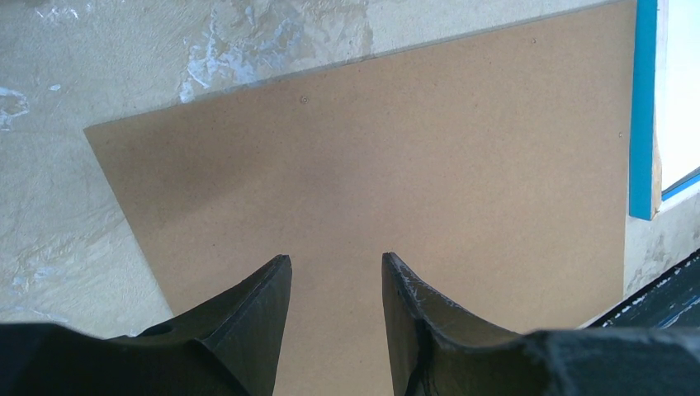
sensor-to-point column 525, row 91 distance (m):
0.269
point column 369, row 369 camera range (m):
0.282
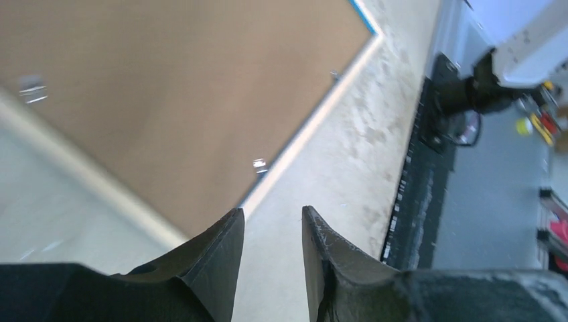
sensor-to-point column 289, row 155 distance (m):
0.360
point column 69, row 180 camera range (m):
0.243
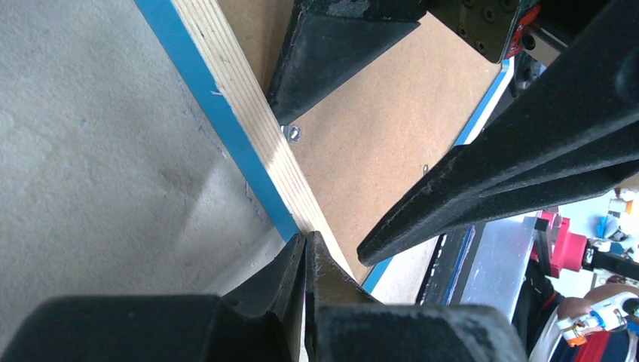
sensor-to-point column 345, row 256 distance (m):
0.205
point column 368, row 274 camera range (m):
0.230
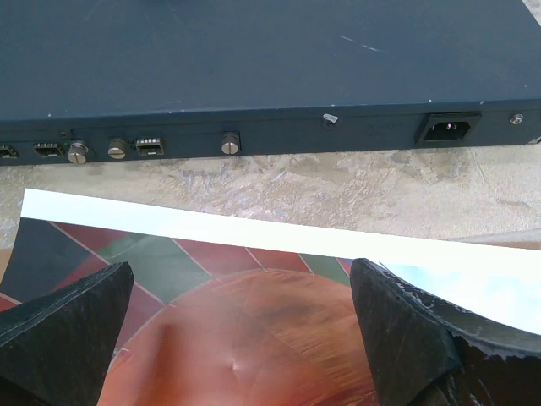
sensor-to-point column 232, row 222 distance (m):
0.205
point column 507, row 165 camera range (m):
0.235
